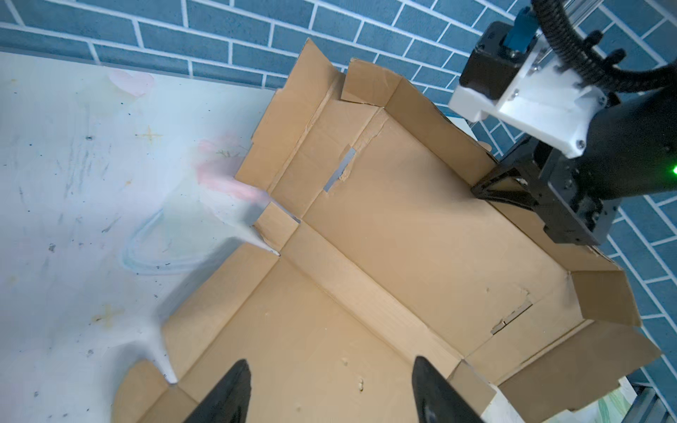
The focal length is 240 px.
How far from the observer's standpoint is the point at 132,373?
8.54 inches

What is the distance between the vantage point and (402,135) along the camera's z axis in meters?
0.27

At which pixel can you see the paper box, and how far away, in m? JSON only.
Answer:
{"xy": [384, 256], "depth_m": 0.310}

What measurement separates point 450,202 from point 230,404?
0.28 meters

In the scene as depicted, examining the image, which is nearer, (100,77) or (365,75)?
(365,75)

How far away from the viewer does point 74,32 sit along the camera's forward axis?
32.9 centimetres

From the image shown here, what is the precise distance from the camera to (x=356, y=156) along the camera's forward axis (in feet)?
0.94

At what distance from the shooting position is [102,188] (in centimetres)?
27.3

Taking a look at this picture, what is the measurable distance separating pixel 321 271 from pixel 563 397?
1.065 feet

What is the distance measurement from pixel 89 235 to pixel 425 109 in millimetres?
369

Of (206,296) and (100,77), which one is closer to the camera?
(206,296)

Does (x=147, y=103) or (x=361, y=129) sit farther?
(x=147, y=103)

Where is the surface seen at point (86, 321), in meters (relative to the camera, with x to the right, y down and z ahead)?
(-0.227, 0.078, 0.221)

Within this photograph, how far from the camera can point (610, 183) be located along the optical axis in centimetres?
15.1

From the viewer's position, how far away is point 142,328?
234 millimetres

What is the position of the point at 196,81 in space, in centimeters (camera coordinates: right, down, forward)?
(-21.8, -22.9, 39.0)

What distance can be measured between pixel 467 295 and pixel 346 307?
0.519ft

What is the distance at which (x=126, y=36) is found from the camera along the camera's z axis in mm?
348
